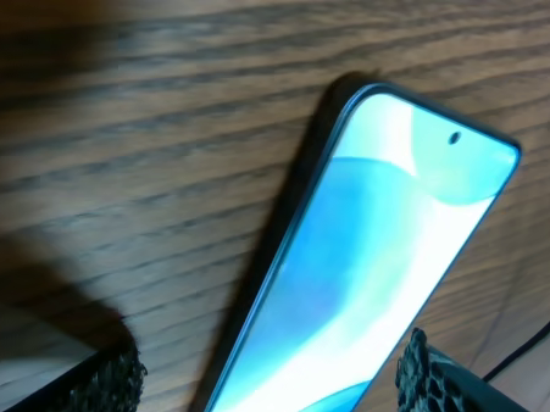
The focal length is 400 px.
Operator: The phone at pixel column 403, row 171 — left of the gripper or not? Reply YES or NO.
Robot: NO.
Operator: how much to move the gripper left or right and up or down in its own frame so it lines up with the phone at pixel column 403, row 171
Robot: Right 3.2 cm, up 4.0 cm.
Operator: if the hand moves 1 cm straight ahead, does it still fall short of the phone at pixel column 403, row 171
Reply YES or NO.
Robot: YES.
